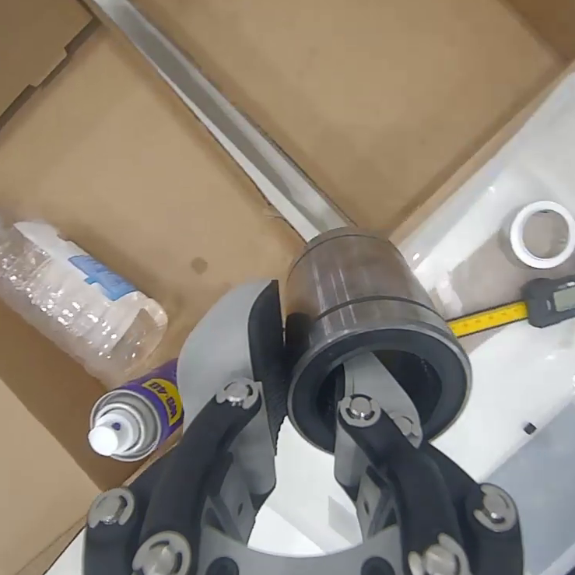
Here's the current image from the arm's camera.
A person facing the same way as the camera: which side of the grey metal cylinder at (354, 294) is the tape roll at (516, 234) on for them, left or right?
Answer: Right.
A hand sweeping in sideways from the right side of the frame would come level with which one first, the tape roll or the grey metal cylinder at (354, 294)?
Answer: The tape roll.
Imagine walking toward the camera from a point far beyond both objects along its line of sight. Which would you reach first, the tape roll or the grey metal cylinder at (354, 294)?
Answer: The tape roll.
With fake shallow focus locked on the nearest part of the scene, which of the tape roll or the grey metal cylinder at (354, 294) would look crisper?
Answer: The grey metal cylinder.
